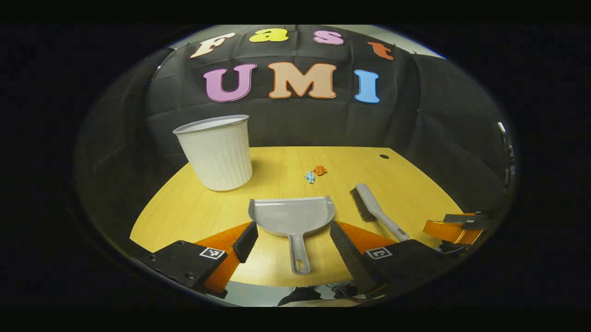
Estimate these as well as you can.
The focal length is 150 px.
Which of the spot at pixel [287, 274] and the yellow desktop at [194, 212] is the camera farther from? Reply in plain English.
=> I'd go with the yellow desktop at [194, 212].
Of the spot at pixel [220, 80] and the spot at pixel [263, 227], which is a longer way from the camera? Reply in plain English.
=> Farther: the spot at pixel [220, 80]
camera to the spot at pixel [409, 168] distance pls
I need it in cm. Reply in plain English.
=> It's 57.1 centimeters away.
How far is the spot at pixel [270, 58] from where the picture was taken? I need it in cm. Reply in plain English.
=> I'd estimate 52.6 centimeters.
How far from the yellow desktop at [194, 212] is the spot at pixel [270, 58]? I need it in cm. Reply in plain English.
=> Close to 80.3 centimeters.
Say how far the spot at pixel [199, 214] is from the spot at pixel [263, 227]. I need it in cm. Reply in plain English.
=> It comes to 20.6 centimeters.
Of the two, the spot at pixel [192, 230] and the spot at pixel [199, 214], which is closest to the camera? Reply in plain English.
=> The spot at pixel [192, 230] is closer.
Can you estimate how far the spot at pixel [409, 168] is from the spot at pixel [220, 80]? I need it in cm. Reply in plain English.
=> Estimated: 108.1 centimeters.
